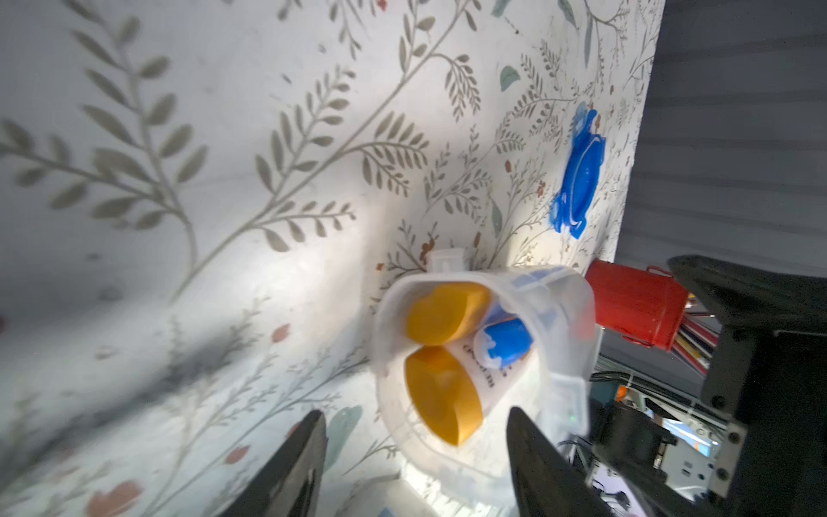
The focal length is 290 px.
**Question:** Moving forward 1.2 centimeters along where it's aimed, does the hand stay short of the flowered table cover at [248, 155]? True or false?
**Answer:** true

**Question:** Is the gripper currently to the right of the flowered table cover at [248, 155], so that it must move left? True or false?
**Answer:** true

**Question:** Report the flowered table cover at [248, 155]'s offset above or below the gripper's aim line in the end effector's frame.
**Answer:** up by 7.5 centimeters

